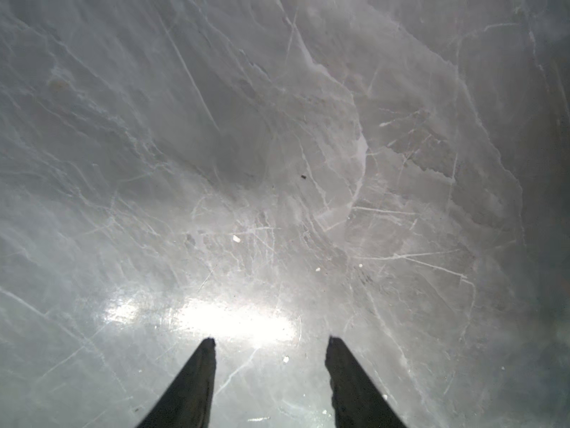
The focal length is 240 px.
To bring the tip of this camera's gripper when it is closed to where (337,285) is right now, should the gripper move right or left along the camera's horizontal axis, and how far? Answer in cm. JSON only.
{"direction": "right", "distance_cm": 4.8}

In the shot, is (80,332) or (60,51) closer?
(60,51)

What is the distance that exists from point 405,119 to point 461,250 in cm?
13.8

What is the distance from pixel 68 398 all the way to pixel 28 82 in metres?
0.176

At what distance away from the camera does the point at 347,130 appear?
18.3cm

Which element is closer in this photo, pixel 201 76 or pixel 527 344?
pixel 201 76

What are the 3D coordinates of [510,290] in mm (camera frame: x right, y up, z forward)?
(253, -81, 279)

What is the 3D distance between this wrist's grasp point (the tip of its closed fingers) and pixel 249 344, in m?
0.100

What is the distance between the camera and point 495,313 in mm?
276

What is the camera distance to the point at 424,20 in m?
0.191

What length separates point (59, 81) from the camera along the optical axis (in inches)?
4.79

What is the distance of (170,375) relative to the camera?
0.164 metres

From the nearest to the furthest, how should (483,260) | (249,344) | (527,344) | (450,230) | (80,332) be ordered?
(80,332), (249,344), (450,230), (483,260), (527,344)

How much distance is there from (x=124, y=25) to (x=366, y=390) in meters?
0.195

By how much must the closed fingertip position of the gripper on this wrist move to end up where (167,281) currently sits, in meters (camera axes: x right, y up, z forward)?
(-0.073, 0.010, 0.060)

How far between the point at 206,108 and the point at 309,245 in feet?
0.378

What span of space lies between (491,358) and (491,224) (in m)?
0.153

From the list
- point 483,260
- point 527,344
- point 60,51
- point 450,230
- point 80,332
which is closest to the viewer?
point 60,51

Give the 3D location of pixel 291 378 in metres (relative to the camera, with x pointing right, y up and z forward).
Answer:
(0.005, -0.129, 0.199)

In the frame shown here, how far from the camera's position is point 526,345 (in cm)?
30.5

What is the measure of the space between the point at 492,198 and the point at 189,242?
0.287 metres

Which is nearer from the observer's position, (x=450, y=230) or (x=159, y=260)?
(x=159, y=260)

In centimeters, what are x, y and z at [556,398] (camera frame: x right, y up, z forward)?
(37.7, -23.9, 34.7)

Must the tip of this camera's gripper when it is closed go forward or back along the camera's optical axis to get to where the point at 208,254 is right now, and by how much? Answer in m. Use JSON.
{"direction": "forward", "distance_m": 0.067}

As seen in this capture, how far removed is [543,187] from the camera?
10.64 inches

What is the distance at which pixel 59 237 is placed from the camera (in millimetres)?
131

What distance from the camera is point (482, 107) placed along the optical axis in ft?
0.735
